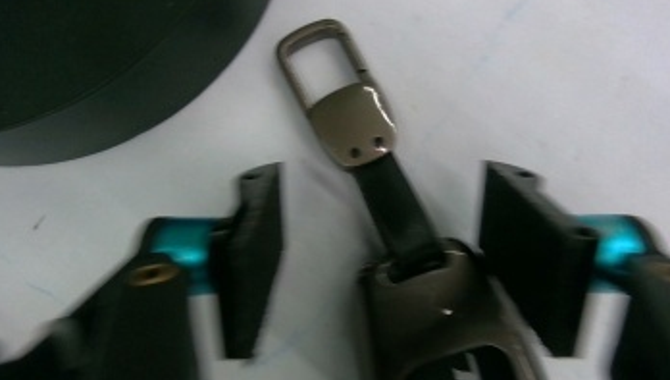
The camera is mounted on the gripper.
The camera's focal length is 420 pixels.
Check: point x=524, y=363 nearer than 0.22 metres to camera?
yes
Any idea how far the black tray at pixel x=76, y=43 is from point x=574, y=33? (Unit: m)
0.145 metres
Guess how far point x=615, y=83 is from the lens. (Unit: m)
0.119 metres
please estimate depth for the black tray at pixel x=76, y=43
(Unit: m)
0.118 metres
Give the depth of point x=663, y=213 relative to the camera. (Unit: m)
0.115 metres
